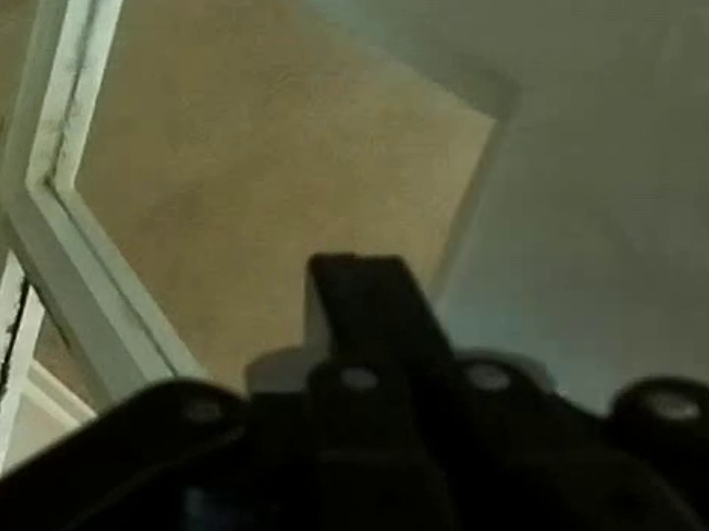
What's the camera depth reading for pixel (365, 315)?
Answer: around 15.0 cm
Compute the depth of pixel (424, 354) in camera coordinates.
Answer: around 14.1 cm
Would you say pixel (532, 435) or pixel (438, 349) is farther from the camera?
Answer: pixel (438, 349)
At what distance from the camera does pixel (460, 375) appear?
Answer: around 13.4 cm
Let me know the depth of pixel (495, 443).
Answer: around 11.9 cm
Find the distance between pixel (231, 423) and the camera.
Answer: around 12.0 cm
